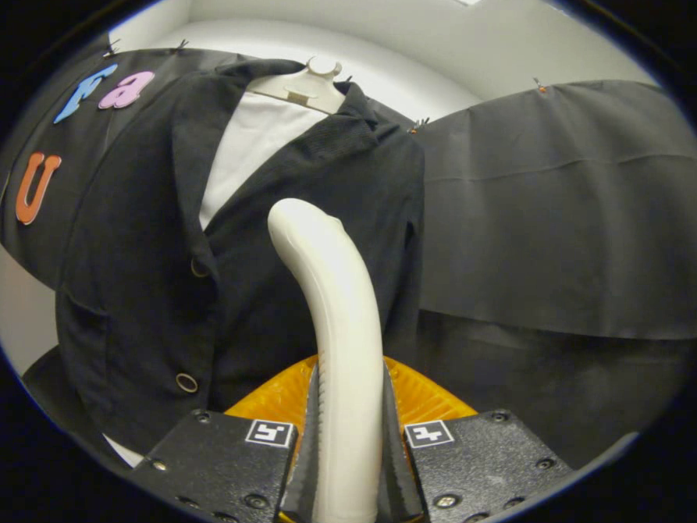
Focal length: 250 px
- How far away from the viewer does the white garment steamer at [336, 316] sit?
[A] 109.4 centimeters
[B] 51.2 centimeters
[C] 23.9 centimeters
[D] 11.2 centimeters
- [D] 11.2 centimeters
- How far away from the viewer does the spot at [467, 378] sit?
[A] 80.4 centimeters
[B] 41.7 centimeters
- [B] 41.7 centimeters
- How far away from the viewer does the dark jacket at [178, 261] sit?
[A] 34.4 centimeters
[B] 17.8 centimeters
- [B] 17.8 centimeters
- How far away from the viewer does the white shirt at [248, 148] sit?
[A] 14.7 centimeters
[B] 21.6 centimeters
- [B] 21.6 centimeters
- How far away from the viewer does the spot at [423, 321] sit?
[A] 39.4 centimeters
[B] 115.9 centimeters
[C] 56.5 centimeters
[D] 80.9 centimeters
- [C] 56.5 centimeters
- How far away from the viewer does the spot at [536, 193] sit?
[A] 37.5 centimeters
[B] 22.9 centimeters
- [A] 37.5 centimeters
